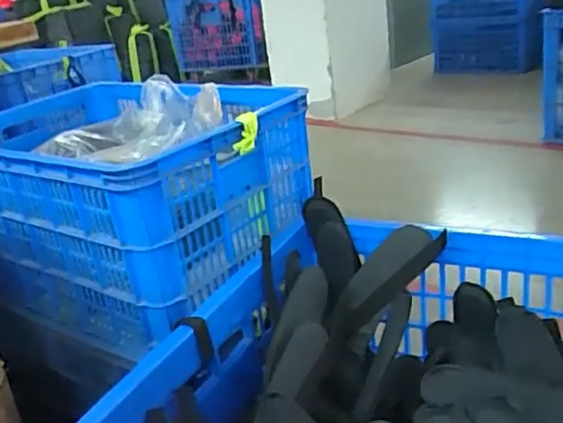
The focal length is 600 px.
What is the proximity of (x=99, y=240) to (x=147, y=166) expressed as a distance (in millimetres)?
153

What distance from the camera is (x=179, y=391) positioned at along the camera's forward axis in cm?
70.1

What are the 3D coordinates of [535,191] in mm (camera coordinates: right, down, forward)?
(897, -69, 2141)

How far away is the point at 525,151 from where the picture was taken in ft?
7.385

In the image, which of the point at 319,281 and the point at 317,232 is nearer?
the point at 319,281

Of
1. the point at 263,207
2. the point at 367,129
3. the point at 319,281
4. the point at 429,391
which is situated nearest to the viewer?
the point at 429,391

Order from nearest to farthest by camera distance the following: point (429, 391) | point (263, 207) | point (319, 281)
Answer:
point (429, 391) < point (319, 281) < point (263, 207)

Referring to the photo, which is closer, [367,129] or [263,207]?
[263,207]

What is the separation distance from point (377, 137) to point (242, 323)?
191.8cm

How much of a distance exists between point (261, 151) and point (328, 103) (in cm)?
188.9

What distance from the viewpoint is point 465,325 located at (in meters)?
0.894

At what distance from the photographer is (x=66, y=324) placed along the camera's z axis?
99.5 cm

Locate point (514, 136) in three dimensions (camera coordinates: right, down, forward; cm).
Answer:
(89.9, -28.8, 234.8)

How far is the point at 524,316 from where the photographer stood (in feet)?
2.738

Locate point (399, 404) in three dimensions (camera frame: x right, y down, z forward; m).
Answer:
(0.166, 0.269, 0.843)

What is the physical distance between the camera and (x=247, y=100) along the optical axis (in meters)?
1.072

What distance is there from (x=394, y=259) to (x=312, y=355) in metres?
0.204

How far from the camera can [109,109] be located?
1294mm

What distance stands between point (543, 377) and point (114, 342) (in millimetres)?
610

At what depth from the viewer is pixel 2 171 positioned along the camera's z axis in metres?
0.922

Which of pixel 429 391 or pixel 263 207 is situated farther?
pixel 263 207

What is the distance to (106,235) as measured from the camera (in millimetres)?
841

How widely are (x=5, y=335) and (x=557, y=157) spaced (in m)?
1.886
